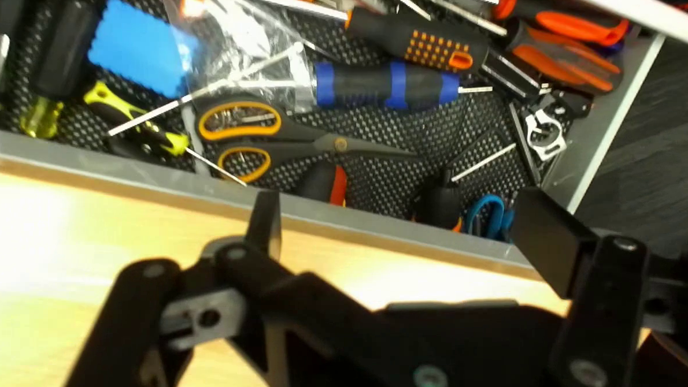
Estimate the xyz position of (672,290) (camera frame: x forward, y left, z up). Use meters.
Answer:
(0.105, -0.081, -0.024)

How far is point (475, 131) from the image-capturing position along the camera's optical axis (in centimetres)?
39.8

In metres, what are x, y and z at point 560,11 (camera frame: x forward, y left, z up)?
(0.368, -0.186, 0.156)

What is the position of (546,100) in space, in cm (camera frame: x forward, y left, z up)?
(39.9, -18.8, 8.7)

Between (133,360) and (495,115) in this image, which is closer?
(133,360)

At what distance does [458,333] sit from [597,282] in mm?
33

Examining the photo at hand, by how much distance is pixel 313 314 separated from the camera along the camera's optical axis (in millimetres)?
81

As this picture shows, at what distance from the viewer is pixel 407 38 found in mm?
329

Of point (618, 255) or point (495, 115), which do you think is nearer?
point (618, 255)

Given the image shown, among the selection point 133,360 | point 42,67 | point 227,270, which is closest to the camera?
point 133,360

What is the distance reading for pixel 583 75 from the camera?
0.390m

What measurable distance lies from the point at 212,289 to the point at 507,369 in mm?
66

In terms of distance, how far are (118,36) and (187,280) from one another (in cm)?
28.1

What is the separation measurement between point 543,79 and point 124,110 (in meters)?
0.362

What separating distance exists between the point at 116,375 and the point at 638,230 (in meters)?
1.697

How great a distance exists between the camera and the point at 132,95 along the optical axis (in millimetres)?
344

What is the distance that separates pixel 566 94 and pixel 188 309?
1.337 feet

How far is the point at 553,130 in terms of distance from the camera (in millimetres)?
414

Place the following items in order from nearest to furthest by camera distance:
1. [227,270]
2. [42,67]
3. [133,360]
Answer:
[133,360], [227,270], [42,67]

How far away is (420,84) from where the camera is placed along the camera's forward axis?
1.137ft

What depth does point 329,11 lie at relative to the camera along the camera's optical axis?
12.98 inches

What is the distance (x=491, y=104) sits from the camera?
0.391 metres

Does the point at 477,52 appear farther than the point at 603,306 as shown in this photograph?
Yes
